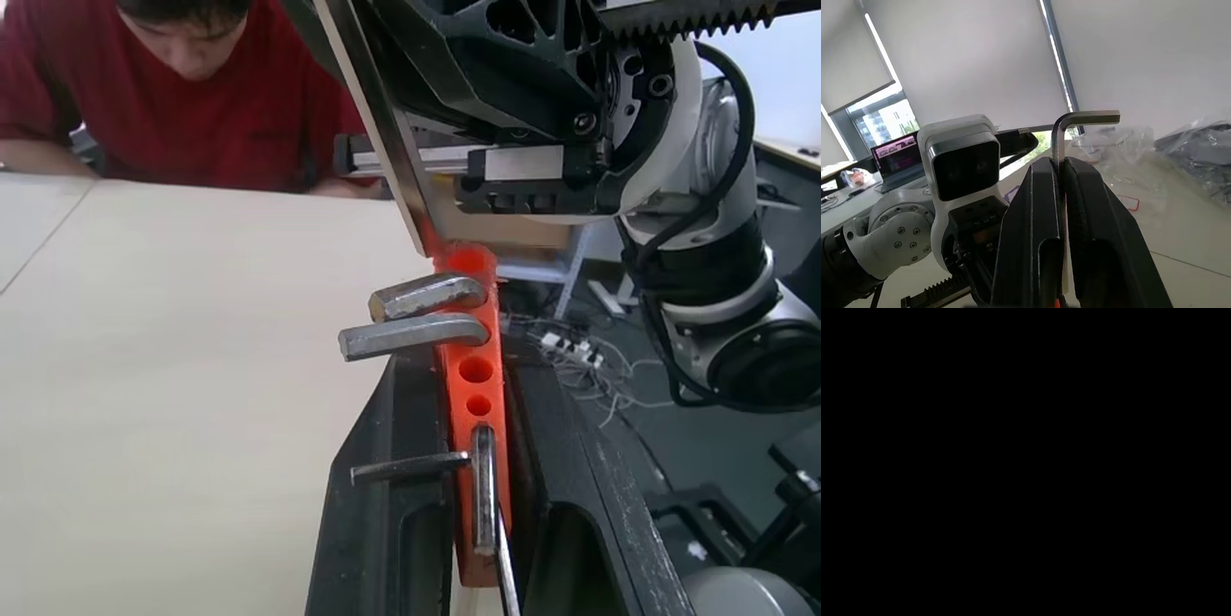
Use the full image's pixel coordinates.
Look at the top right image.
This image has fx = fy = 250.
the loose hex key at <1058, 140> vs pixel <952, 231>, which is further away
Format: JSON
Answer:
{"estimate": "pixel <952, 231>"}
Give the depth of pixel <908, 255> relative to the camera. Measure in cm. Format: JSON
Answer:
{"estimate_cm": 21.6}
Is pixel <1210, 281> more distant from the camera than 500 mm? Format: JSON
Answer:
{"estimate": false}
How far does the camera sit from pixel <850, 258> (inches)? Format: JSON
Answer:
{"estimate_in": 7.9}
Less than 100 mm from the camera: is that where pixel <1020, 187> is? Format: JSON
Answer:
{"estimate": true}
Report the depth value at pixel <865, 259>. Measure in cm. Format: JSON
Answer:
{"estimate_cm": 20.1}
